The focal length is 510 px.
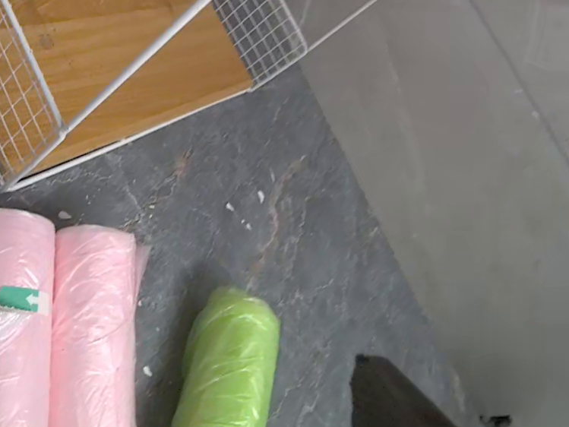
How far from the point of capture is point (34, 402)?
8.92 inches

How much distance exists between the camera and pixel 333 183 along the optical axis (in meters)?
0.592

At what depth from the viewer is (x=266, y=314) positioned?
14.31 inches

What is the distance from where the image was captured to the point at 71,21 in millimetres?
349

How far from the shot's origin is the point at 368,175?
70.1 cm

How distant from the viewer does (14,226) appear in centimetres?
23.9

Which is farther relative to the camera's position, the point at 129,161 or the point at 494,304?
the point at 494,304

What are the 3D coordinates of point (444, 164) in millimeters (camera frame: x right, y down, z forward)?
(174, -60, 653)

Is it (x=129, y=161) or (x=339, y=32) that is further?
(x=339, y=32)

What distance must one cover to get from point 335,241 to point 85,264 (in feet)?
1.065

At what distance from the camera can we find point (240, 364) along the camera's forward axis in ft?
1.095

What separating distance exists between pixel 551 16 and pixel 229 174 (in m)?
0.359

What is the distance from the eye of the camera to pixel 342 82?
26.82 inches

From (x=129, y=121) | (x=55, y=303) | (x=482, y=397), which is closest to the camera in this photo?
(x=55, y=303)

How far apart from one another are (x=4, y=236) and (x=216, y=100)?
26.6cm

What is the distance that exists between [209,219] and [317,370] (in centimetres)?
14.6

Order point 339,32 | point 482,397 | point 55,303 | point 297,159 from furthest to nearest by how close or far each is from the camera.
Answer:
point 482,397 > point 339,32 > point 297,159 > point 55,303

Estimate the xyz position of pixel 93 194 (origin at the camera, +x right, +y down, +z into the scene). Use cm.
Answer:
(-13.2, -1.1, 33.6)

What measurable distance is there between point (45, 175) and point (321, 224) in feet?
1.005

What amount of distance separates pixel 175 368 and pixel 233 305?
0.054 metres

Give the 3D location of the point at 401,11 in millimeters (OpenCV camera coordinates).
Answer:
(133, -226, 624)

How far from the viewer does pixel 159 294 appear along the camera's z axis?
14.08 inches
